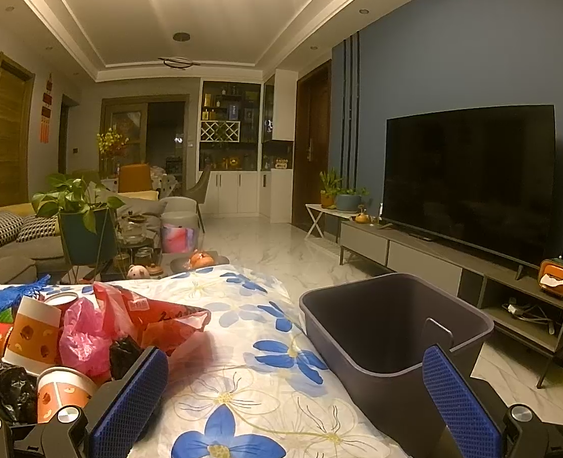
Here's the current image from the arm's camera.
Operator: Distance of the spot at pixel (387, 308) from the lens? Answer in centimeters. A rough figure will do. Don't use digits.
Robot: Fifty-four centimetres
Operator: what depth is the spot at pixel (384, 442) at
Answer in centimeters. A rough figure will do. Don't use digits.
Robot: Twenty-six centimetres
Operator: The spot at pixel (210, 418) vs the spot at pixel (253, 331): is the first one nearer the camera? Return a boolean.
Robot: True
